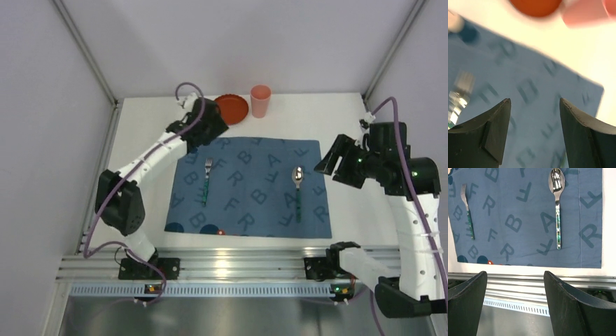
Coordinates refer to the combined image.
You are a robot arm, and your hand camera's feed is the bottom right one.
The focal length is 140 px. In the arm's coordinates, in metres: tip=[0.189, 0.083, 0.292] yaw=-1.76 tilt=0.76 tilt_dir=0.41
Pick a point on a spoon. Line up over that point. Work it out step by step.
Spoon: at (557, 206)
Where the gripper would land: (563, 237)
Offset right in the image ≈ -0.021 m
Offset up in the image ≈ 0.084 m
Image right, in the arm's axes = (cos(yaw), sin(yaw)) = (cos(-1.76), sin(-1.76)) = (-0.188, -0.982)
Image up, in the arm's axes = (-sin(yaw), cos(yaw)) = (0.982, -0.188)
Move = offset right × image right + offset up × image up = -0.021 × (-0.188, -0.982) + 0.084 × (0.982, -0.188) = (0.086, 0.005) m
New position = tip + move = (0.189, 0.083) + (0.086, 0.005) = (0.275, 0.088) m
Distance to move = √(0.086² + 0.005²) = 0.086 m
Lined up before the move (within 0.02 m)? 0.086 ≥ 0.02, so no
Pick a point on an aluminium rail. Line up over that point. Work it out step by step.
Aluminium rail: at (529, 280)
Where the gripper would land: (563, 237)
Offset right in the image ≈ -0.105 m
Offset up in the image ≈ -0.164 m
Image right, in the arm's axes = (cos(yaw), sin(yaw)) = (cos(-1.76), sin(-1.76)) = (-0.188, -0.982)
Image up, in the arm's axes = (-sin(yaw), cos(yaw)) = (0.982, -0.188)
Move = offset right × image right + offset up × image up = -0.105 × (-0.188, -0.982) + (-0.164) × (0.982, -0.188) = (-0.141, 0.134) m
New position = tip + move = (0.189, 0.083) + (-0.141, 0.134) = (0.048, 0.217) m
Distance to move = √((-0.141)² + 0.134²) = 0.195 m
Lined up before the move (within 0.02 m)? 0.195 ≥ 0.02, so no
